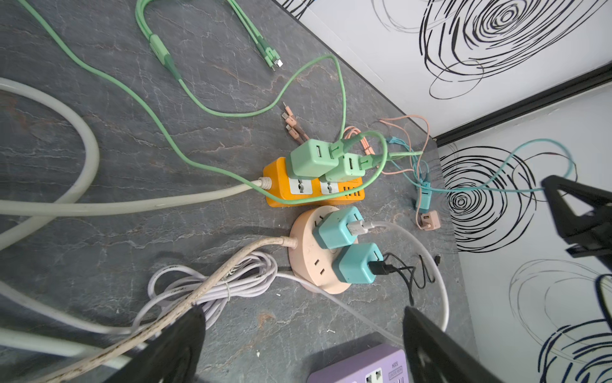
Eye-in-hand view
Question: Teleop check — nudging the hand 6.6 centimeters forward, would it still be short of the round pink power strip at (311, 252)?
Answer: Yes

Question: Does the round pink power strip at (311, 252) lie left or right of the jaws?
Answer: Right

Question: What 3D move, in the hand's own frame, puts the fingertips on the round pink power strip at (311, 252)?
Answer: 1.1 centimeters right, 7.5 centimeters down and 12.8 centimeters forward

